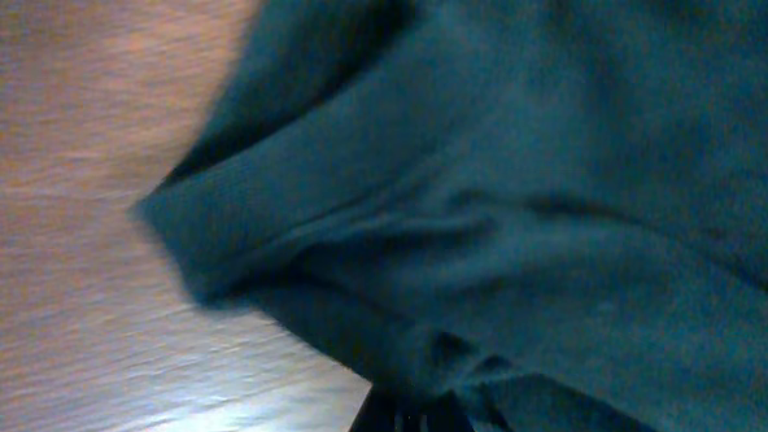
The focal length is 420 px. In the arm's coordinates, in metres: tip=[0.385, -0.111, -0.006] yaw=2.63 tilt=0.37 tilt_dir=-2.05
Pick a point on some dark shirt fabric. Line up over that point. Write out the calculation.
Dark shirt fabric: pixel (497, 186)
Going straight down, the gripper lands at: (412, 380)
Offset right in the picture ~ 0.018 m
Offset up in the picture ~ 0.045 m
Picture right, in the arm's axes = (cos(yaw), sin(yaw)) = (cos(2.63), sin(2.63)) = (-0.872, 0.490)
Picture up, in the arm's axes = (-sin(yaw), cos(yaw)) = (-0.490, -0.872)
Move = offset right * picture right + offset up * picture up = 0.018 * (-0.872, 0.490) + 0.045 * (-0.490, -0.872) = (-0.038, -0.030) m
Goal = tip + move = (0.385, -0.111) + (-0.038, -0.030) = (0.347, -0.141) m
Distance to move = sqrt((-0.038)**2 + (-0.030)**2) = 0.048 m
Already lined up (within 0.02 m)? 0.048 >= 0.02, so no
